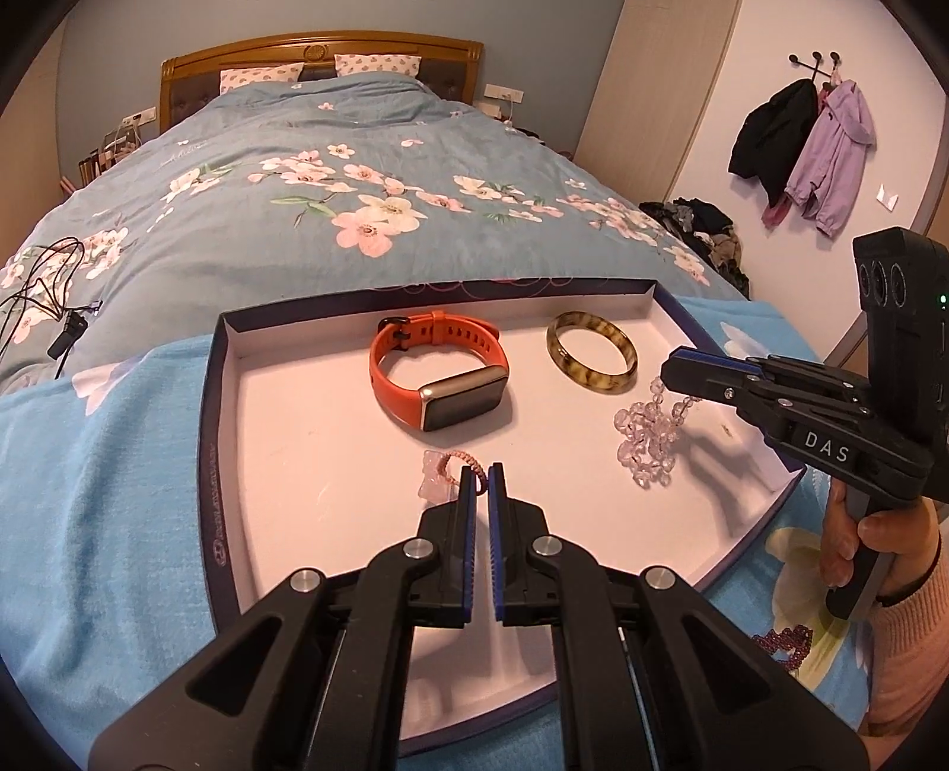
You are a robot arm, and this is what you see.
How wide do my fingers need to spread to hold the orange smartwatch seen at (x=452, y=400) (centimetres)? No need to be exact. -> 6 centimetres.
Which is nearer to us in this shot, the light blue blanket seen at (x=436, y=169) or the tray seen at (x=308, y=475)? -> The tray.
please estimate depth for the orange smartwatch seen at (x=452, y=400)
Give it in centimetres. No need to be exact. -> 15 centimetres.
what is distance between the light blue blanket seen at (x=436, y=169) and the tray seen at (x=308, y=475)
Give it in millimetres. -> 758 millimetres.
